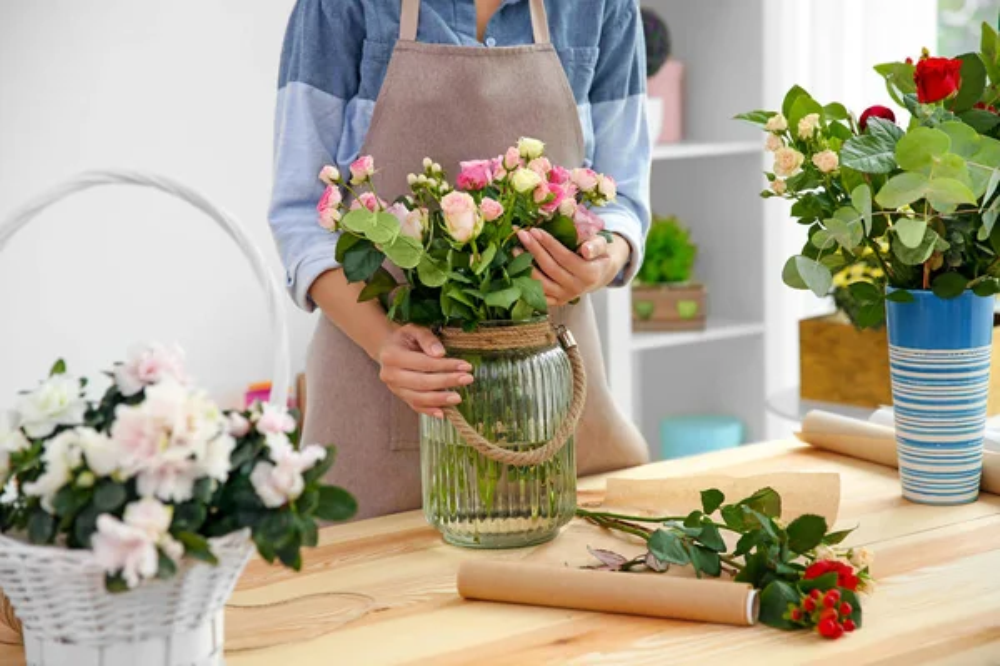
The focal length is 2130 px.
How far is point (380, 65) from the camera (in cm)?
292.2
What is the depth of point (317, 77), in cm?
289.6
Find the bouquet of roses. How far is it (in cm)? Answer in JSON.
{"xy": [462, 235], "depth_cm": 241.8}
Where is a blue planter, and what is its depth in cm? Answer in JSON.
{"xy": [940, 393], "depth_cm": 267.6}
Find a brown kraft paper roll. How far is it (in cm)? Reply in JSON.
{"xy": [609, 591], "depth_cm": 234.2}
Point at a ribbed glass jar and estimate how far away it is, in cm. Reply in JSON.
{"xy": [514, 425], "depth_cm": 252.8}
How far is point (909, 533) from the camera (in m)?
2.61
